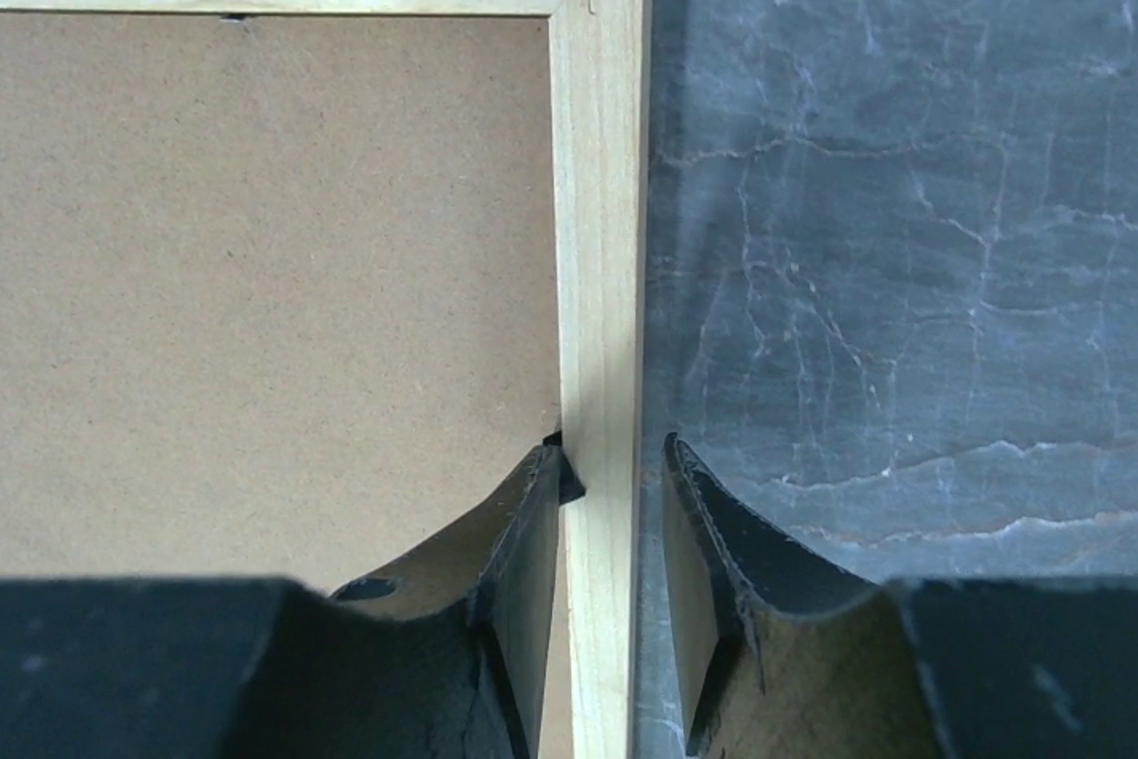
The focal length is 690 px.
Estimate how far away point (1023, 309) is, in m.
0.136
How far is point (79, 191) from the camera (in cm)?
15.7
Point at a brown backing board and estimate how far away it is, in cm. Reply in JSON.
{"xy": [250, 343], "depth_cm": 16.6}
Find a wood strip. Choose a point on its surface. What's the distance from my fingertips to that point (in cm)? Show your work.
Where the fingertips would meet: pixel (610, 455), depth: about 15.0 cm
Wood strip: pixel (609, 191), depth: about 13.8 cm
Forward = object depth - fingertip depth = 13.8 - 15.0 = -1.2 cm
Right of the fingertips: about 0.0 cm
Down from the fingertips: about -5.4 cm
Straight-line distance = sqrt(forward^2 + right^2 + down^2) = sqrt((-1.2)^2 + 0.0^2 + (-5.4)^2) = 5.5 cm
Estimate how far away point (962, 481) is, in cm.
15.5
